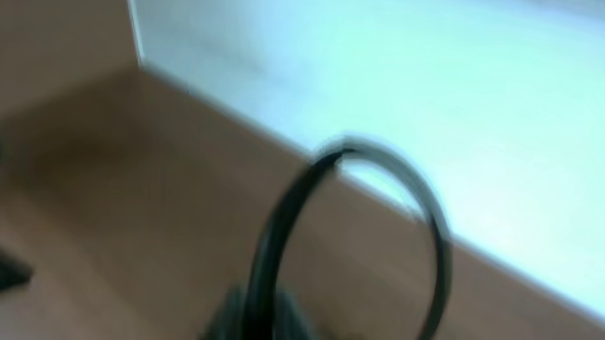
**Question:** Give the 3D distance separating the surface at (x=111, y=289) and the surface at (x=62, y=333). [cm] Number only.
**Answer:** 7.7

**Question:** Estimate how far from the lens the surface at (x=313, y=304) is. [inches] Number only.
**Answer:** 22.2

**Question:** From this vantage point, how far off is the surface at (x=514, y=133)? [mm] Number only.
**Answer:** 548

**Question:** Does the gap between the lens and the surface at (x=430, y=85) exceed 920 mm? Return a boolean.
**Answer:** False

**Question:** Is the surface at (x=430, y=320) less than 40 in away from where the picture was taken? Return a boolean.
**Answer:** True

